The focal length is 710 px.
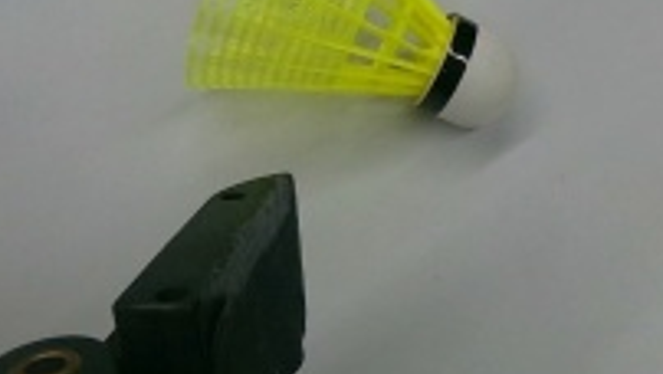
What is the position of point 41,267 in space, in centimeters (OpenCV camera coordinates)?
(-7.2, 2.1, 19.4)

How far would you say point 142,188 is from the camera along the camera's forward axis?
20.1 cm

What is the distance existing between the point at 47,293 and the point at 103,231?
2.0 centimetres

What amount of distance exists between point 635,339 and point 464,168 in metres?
0.066

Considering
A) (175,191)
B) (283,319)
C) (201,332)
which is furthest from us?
(175,191)

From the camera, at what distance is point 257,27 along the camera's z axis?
0.166 m

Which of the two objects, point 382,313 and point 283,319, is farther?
point 382,313

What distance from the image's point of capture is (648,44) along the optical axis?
0.210 m

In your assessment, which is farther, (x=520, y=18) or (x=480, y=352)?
(x=520, y=18)

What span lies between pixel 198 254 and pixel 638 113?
0.158m

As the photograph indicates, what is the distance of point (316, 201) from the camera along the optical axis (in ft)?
0.643

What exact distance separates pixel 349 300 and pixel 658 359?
0.271 feet

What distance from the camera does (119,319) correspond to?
77 millimetres

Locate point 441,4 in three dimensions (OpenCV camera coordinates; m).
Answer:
(0.034, -0.055, 0.219)

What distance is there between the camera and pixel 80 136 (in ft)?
0.683

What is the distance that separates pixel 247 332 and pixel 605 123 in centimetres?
15.1

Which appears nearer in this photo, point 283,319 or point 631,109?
point 283,319

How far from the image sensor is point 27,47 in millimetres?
220

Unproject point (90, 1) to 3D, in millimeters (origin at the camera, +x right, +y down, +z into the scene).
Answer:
(-68, -53, 225)

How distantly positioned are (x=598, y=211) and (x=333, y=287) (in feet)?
0.250

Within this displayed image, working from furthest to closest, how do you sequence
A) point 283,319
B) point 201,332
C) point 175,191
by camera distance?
point 175,191 → point 283,319 → point 201,332

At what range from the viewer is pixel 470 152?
0.199m

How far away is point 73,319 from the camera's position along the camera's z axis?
0.188m
